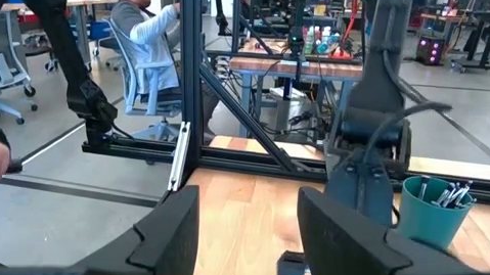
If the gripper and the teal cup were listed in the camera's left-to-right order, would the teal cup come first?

no

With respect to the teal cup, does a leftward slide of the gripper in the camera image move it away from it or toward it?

away from it

